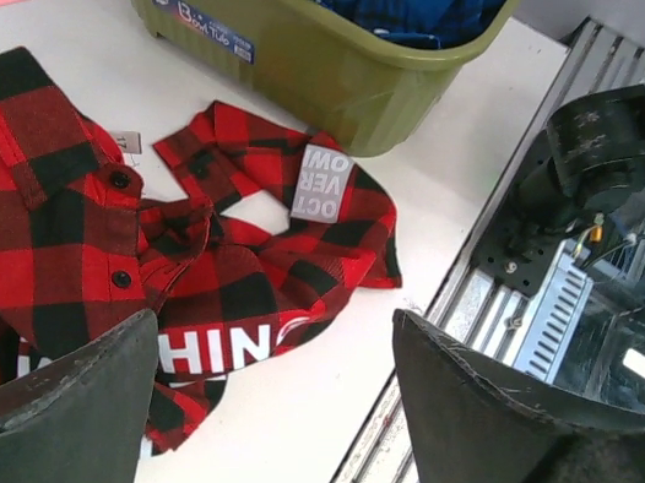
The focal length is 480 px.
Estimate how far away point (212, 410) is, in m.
0.37
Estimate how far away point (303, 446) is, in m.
0.39
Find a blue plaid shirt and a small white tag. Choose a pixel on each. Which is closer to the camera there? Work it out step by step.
Blue plaid shirt: at (418, 7), depth: about 37.5 cm
Small white tag: at (325, 169), depth: about 44.6 cm
Comparison: 37.5 < 44.6
Answer: blue plaid shirt
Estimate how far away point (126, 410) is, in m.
0.12
